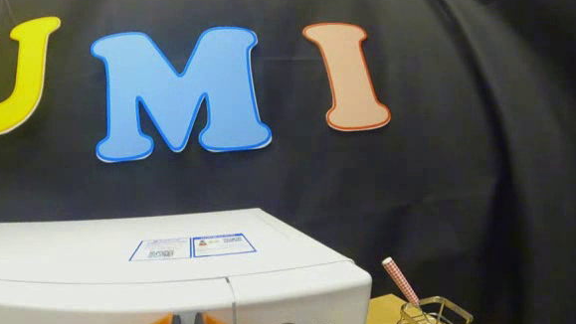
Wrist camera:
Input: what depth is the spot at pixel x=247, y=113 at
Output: Roughly 59.8 cm.
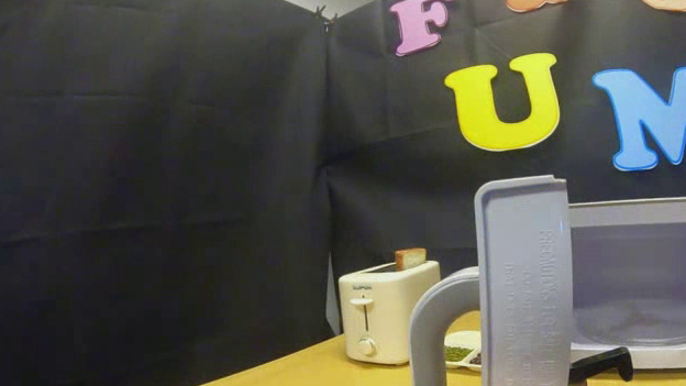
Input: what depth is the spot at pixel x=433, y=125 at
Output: Roughly 99.1 cm.
